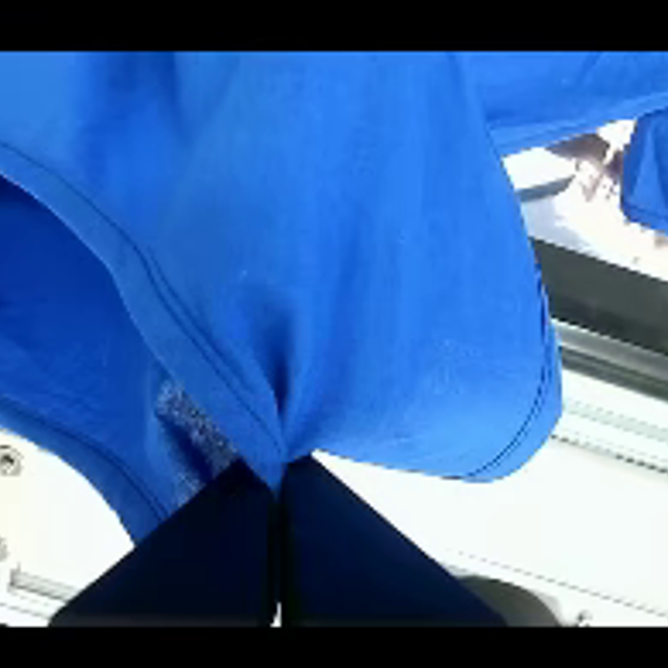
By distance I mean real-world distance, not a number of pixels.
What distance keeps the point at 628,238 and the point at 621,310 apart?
36 mm

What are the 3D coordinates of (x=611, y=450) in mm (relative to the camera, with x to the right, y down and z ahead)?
(144, 61, 420)

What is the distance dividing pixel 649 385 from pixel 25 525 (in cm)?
36.7

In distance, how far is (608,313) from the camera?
1.273ft

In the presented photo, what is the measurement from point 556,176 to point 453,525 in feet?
0.66

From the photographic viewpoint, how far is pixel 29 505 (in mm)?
465

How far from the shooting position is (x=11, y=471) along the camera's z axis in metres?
0.46

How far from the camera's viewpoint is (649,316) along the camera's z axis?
1.273ft

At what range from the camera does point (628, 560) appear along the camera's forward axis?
1.466 feet

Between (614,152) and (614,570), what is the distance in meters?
0.23

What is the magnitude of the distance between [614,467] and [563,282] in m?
0.11

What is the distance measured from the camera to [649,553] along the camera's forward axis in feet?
1.46

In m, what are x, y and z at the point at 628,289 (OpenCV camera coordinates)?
(0.137, -0.020, 0.382)

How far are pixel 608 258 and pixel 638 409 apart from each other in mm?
84

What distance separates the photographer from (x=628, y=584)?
1.484ft

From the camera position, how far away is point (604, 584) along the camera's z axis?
1.490 feet

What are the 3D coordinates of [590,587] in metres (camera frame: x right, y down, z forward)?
(0.147, 0.146, 0.456)

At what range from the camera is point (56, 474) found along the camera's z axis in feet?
1.49
